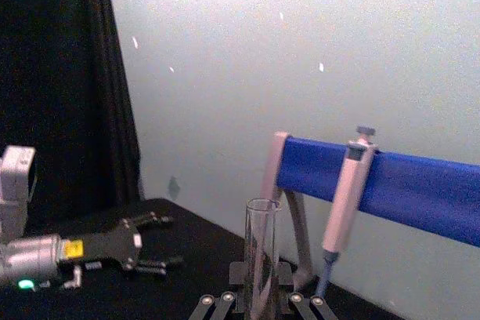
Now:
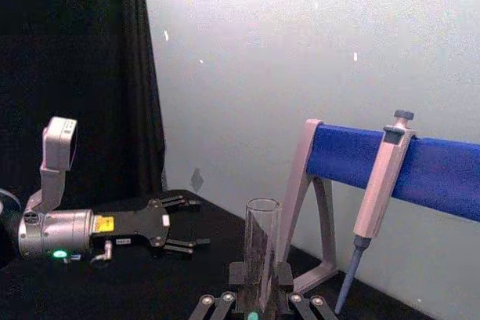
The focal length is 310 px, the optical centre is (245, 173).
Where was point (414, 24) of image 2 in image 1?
[375, 36]
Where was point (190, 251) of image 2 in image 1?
[163, 271]
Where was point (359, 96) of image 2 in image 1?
[327, 105]
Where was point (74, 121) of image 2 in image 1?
[32, 150]
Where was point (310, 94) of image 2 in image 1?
[280, 103]
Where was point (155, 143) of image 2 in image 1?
[129, 152]
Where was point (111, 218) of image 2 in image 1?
[80, 242]
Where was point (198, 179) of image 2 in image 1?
[175, 187]
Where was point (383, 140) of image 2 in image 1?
[346, 157]
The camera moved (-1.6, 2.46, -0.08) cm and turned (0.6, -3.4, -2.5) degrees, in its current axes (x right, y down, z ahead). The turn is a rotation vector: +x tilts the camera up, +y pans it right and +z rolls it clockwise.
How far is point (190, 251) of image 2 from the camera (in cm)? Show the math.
Match in image 1: (163, 271)
Lens distortion: small
With the camera's turn undone = (163, 271) rotated by (-0.6, 3.4, 2.5) degrees = (178, 270)
Disparity in y = 270 - 251 = 19 px
Pixels from centre = 270 - 173 = 97 px
Depth = (focal length * move down - pixels from centre * move ahead) / disparity = (310 * 2.46 - 97 * (-0.08)) / 19 = (762.6 - (-7.76)) / 19 = 770.36 / 19 = 40.5 cm
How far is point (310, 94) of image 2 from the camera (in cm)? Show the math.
Match in image 1: (280, 103)
Lens distortion: small
With the camera's turn undone = (280, 103) rotated by (-0.6, 3.4, 2.5) degrees = (302, 108)
Disparity in y = 108 - 94 = 14 px
Pixels from centre = 108 - 173 = -65 px
Depth = (focal length * move down - pixels from centre * move ahead) / disparity = (310 * 2.46 - (-65) * (-0.08)) / 14 = (762.6 - 5.2) / 14 = 757.4 / 14 = 54.1 cm
